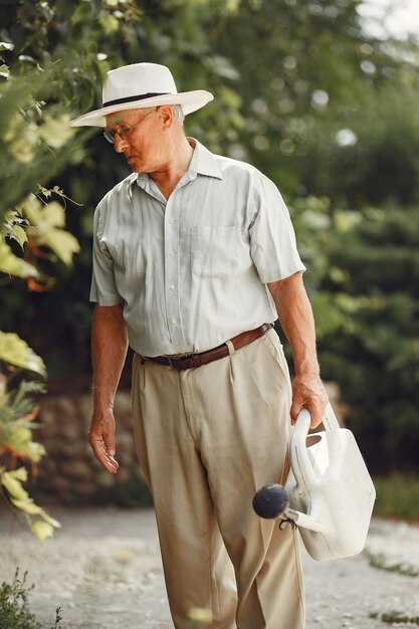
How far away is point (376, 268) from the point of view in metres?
14.1

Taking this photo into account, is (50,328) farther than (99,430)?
Yes

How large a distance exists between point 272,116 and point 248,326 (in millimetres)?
11328

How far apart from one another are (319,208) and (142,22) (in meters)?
3.07

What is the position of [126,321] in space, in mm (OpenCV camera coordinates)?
(-250, 20, 4988)

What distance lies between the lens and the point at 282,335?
34.2 feet

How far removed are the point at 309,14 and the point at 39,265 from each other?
4.42 metres

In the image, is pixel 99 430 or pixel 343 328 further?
pixel 343 328

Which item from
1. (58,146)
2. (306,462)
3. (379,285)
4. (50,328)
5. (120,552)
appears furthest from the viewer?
(379,285)

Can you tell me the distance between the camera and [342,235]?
47.3ft

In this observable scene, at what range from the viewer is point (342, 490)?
4569mm

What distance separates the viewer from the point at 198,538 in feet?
16.5

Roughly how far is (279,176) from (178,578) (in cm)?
594

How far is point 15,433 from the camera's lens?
153 inches

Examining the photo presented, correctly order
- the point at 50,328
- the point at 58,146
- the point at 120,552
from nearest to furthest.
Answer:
1. the point at 58,146
2. the point at 120,552
3. the point at 50,328

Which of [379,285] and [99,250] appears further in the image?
[379,285]

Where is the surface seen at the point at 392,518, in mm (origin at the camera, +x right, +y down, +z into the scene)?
(1314, 1469, 11961)

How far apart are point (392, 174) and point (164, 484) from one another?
10.6 meters

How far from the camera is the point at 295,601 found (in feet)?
16.4

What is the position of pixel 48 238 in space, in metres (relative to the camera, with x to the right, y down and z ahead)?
(-0.31, -0.15, 3.21)

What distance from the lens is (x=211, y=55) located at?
34.6 feet

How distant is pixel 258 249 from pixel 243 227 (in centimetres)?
8

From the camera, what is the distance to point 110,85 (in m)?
4.87
